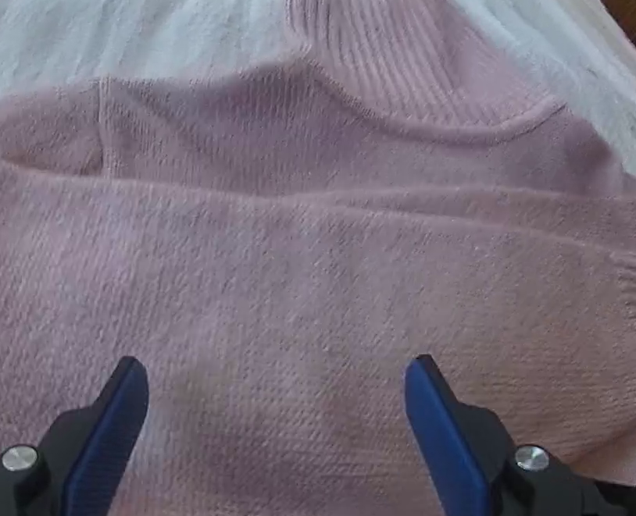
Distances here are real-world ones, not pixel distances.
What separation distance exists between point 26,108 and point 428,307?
186mm

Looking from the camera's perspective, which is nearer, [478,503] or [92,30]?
[478,503]

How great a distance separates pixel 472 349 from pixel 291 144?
0.118 meters

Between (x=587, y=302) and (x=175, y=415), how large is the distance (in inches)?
8.07

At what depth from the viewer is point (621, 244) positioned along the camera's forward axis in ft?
0.853

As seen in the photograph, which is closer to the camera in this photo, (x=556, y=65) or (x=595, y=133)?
(x=595, y=133)

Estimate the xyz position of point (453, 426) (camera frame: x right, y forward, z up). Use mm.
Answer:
(28, 90, -34)

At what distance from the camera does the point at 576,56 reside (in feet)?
1.630

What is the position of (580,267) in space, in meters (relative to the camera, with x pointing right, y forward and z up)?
(0.141, 0.231, -0.006)

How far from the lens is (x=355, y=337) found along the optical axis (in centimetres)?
16.1

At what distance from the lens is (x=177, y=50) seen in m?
0.229

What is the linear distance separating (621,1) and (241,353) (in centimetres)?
241.5

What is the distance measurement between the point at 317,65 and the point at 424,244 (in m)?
0.097

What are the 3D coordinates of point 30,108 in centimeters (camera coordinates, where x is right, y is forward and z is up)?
(-12.2, 17.2, 6.4)

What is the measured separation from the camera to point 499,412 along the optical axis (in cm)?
16.8

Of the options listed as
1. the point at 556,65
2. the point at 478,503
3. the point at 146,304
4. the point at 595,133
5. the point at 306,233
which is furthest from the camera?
the point at 556,65

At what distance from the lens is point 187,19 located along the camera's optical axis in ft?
0.791

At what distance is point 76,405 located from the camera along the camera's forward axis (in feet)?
0.388

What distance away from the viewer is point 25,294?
0.126m

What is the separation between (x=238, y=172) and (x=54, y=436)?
0.476 ft

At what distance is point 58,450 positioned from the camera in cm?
7.4

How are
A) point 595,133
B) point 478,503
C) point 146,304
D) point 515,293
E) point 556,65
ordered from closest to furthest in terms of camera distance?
point 478,503 → point 146,304 → point 515,293 → point 595,133 → point 556,65

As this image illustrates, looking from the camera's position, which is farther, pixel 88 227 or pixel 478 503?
pixel 88 227
